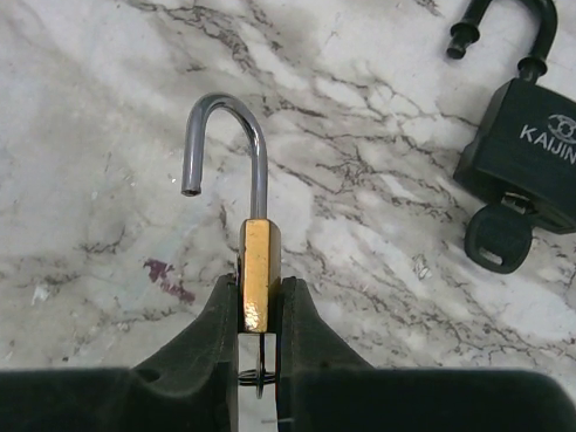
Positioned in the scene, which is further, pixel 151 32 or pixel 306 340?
pixel 151 32

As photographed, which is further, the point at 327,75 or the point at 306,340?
the point at 327,75

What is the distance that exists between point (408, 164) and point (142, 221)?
0.387ft

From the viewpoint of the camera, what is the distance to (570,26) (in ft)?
0.730

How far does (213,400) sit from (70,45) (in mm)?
174

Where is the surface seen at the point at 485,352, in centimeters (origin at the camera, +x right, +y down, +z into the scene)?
(9.0, 6.3, 20.7)

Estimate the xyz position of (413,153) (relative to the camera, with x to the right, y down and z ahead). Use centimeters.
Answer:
(5.7, -2.8, 20.7)

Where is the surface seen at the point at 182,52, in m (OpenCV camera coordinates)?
(-0.045, -0.069, 0.195)

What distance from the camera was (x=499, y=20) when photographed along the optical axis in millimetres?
217

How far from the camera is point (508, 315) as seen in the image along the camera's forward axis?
0.210m

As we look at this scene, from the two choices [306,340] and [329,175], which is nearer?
[306,340]

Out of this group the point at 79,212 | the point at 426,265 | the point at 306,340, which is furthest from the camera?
the point at 426,265

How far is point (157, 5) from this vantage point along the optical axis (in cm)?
19.4

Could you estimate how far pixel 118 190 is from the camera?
188 millimetres

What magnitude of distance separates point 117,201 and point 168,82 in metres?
0.054

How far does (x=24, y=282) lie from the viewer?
0.593 feet

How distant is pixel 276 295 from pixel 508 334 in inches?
5.41

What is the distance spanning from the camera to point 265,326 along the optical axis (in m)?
0.119

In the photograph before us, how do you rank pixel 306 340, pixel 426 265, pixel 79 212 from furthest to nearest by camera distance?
pixel 426 265
pixel 79 212
pixel 306 340

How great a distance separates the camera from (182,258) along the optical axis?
0.624 ft

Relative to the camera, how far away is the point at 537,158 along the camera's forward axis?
0.187 m

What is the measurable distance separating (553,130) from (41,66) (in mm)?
211

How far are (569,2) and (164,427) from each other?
26.3 centimetres
